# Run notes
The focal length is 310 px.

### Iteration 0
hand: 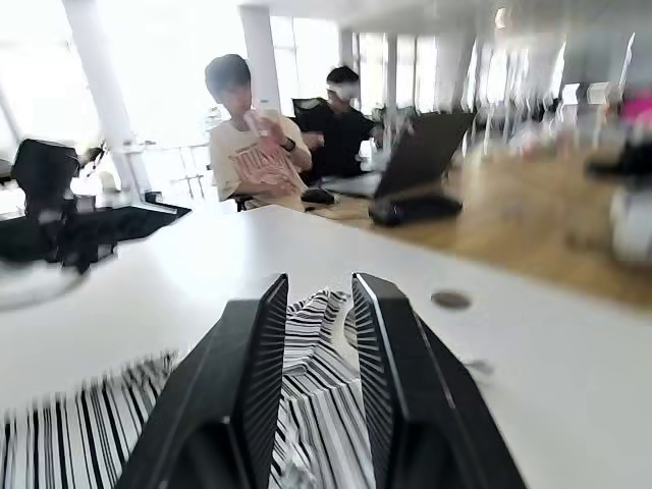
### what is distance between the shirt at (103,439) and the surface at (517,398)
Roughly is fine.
0.34 m

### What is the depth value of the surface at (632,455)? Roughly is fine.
0.22 m

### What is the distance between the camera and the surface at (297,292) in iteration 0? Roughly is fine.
0.44 m

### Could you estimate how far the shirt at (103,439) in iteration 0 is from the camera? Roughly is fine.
0.24 m


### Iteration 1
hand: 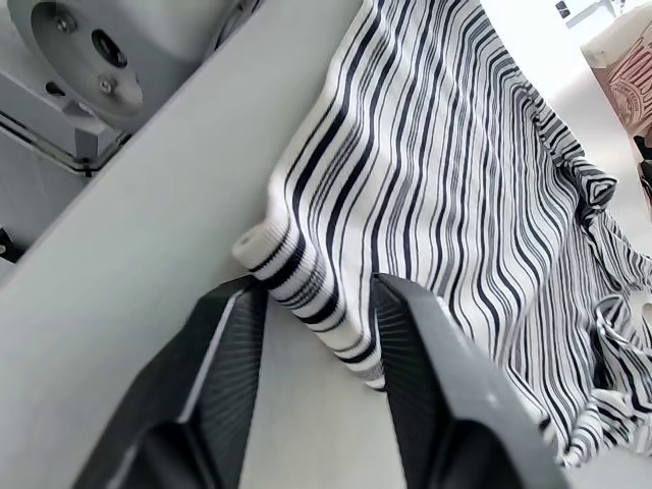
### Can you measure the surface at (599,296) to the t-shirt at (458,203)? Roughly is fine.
0.20 m

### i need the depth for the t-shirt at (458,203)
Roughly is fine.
0.16 m

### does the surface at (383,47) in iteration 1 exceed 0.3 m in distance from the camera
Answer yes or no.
No

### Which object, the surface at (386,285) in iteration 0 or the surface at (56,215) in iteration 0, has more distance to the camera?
The surface at (56,215) in iteration 0

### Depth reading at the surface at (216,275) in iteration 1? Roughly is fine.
0.09 m

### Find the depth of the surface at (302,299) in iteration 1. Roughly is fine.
0.09 m

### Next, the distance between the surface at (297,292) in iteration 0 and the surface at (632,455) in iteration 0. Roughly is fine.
0.36 m

